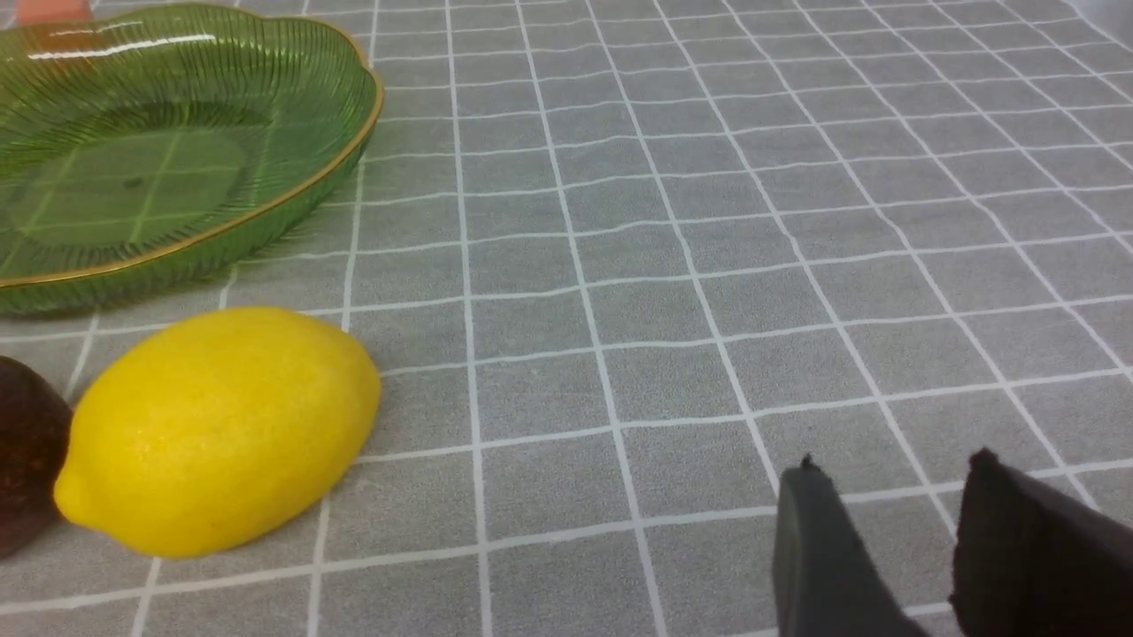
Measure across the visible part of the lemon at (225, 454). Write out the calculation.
Actual size: about 6.5 cm
Edge pixels: (164, 331), (265, 533)
Apparent size = sqrt((265 - 164)^2 + (533 - 331)^2) = 226 px
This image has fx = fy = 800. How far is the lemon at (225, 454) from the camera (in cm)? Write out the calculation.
Depth = focal length * actual size / apparent size = 800 * 6.5 / 226 = 23.0 cm
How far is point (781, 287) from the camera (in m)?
0.33
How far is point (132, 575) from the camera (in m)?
0.23
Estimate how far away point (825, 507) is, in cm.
9.8
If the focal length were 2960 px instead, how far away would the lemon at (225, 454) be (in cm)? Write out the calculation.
Depth = focal length * actual size / apparent size = 2960 * 6.5 / 226 = 85.1 cm
